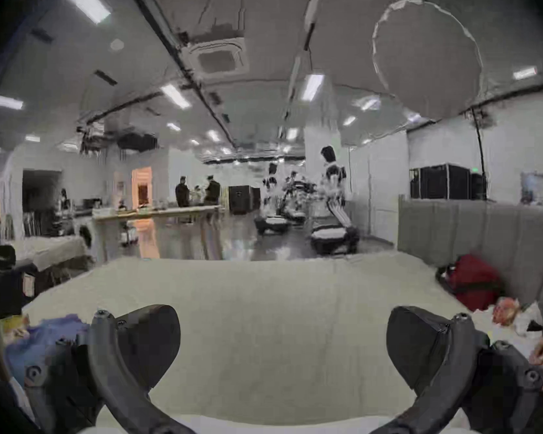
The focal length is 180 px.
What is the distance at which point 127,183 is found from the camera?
621.8cm

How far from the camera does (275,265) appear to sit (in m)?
0.998

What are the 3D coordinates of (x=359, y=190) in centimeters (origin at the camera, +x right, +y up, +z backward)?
(177.2, 53.5, -344.0)

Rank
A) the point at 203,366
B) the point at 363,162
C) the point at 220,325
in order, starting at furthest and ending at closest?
the point at 363,162 → the point at 220,325 → the point at 203,366

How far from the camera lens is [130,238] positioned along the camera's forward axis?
10.531 ft

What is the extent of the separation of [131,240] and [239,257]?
2.639 m

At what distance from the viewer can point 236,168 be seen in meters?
7.843

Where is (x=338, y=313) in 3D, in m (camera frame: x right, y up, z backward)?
(0.206, -0.303, -0.501)

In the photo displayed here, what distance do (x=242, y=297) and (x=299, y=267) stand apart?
0.394 meters

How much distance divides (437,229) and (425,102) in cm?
88.5

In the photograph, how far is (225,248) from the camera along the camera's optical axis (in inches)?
122.52

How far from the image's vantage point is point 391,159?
2.375 m

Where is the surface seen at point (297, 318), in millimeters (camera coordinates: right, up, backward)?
(75, -308, -504)

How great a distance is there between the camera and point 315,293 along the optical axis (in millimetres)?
648

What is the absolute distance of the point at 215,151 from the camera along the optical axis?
7807mm

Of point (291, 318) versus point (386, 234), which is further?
point (386, 234)

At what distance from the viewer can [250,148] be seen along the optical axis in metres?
8.096

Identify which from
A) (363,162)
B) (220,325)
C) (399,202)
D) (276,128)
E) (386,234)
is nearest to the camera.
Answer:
(220,325)

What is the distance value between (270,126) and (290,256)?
704.5 cm

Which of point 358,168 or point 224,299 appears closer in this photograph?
point 224,299

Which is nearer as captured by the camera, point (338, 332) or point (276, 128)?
point (338, 332)

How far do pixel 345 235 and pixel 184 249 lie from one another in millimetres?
2758

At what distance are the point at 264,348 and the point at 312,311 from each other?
0.213 m
